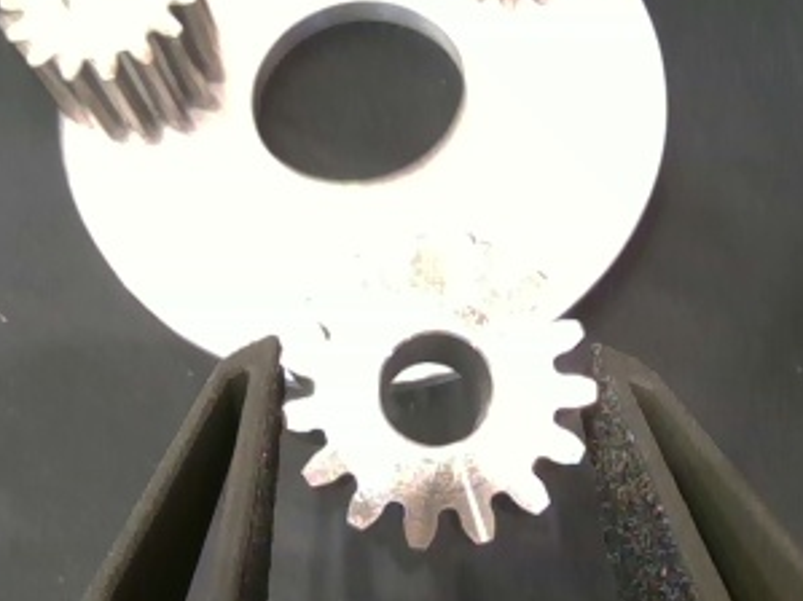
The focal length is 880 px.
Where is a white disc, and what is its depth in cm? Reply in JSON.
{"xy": [226, 234], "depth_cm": 19.3}
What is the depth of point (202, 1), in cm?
18.7
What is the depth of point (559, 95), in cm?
19.8
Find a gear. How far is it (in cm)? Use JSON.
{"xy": [106, 20], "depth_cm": 17.5}
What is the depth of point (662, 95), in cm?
19.7
